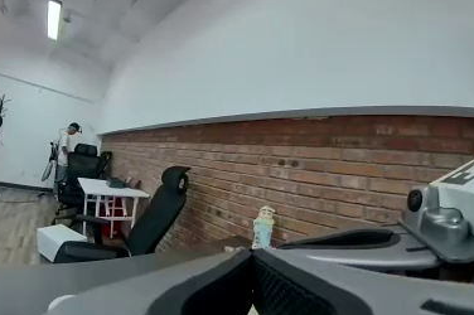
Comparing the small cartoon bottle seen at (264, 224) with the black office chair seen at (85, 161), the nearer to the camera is the small cartoon bottle.
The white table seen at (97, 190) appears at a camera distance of 145.9 cm.
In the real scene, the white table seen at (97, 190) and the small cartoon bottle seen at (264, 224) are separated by 156.3 cm, point to point.
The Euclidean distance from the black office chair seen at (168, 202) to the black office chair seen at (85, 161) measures 234.1 cm.
